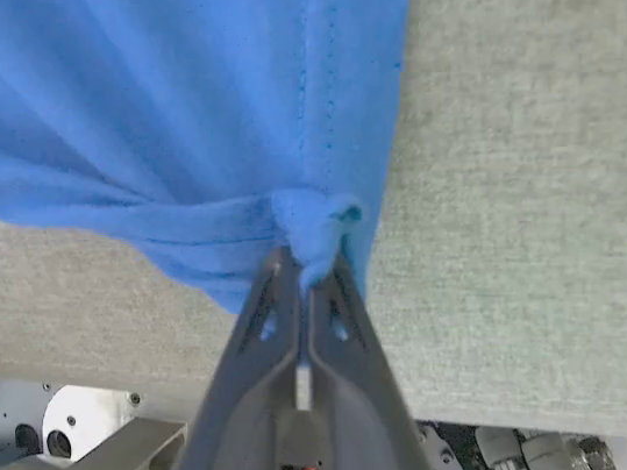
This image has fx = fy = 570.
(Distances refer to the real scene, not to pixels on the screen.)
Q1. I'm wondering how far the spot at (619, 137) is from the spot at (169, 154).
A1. approximately 8.7 cm

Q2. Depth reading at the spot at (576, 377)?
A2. approximately 12.9 cm

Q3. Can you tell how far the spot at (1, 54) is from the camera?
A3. approximately 12.0 cm

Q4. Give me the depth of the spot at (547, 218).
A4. approximately 11.1 cm

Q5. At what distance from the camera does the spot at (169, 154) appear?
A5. approximately 12.0 cm

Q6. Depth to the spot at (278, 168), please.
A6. approximately 11.2 cm

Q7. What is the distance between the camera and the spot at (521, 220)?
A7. approximately 11.3 cm

